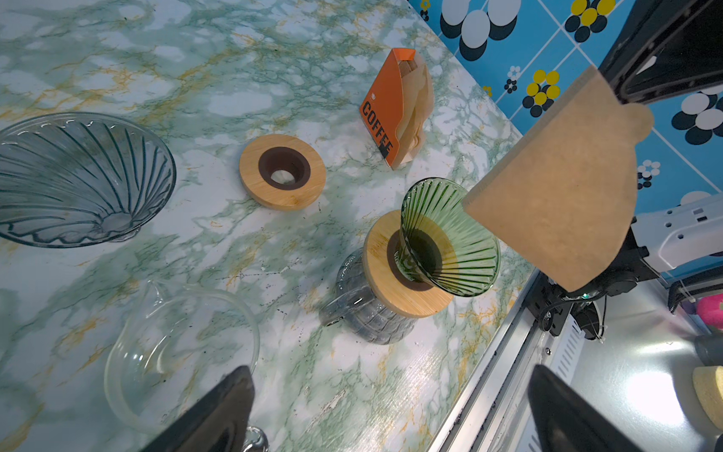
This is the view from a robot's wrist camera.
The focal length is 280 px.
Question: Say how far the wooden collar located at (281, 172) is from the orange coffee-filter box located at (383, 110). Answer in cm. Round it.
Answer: 18 centimetres.

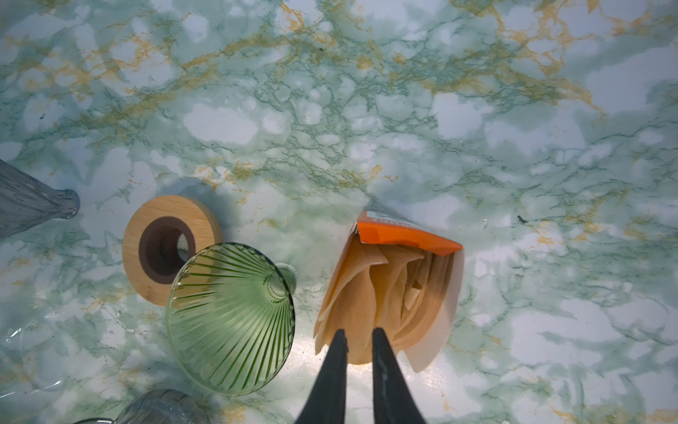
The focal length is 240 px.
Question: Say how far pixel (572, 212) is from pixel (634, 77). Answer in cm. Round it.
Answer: 12 centimetres.

